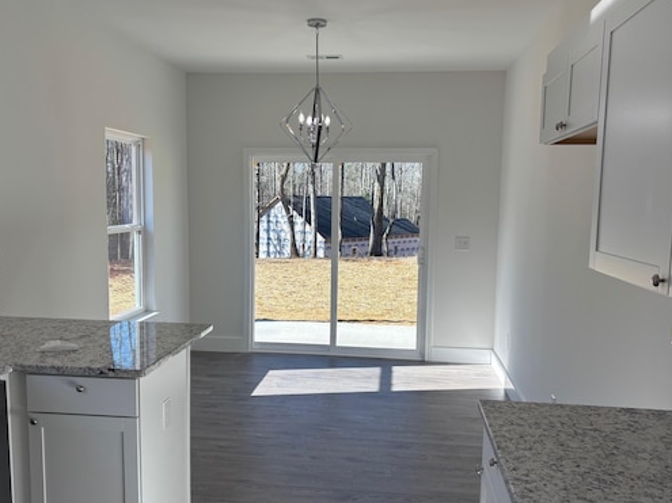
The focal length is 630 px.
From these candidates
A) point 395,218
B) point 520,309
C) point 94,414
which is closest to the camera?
point 94,414

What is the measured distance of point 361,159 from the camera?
609cm

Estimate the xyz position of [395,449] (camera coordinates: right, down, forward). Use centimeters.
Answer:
(37, 122, 384)

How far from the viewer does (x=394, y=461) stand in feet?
12.0

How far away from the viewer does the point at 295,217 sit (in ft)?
20.6

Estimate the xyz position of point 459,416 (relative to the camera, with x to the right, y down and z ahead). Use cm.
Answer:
(88, 119, 448)

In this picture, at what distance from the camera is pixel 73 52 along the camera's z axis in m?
3.94

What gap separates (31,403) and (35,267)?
1.39 m

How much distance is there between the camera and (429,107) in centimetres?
596

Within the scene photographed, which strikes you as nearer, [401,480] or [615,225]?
[615,225]

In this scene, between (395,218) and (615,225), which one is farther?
(395,218)

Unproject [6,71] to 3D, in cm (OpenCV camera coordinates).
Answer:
(-172, -94, 327)

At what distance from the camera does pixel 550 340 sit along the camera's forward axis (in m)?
3.90

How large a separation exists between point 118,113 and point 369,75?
2438mm

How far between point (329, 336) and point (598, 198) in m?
4.59

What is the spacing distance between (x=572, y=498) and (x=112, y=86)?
4133mm

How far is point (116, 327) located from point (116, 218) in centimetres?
221

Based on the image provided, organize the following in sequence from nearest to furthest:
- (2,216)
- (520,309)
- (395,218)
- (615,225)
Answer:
(615,225), (2,216), (520,309), (395,218)

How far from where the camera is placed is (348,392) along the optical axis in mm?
4970

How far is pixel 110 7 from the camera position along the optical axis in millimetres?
3919

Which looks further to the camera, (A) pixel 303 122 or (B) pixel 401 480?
(A) pixel 303 122

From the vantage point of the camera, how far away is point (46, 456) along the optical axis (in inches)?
92.6

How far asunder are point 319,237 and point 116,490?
4.09 metres
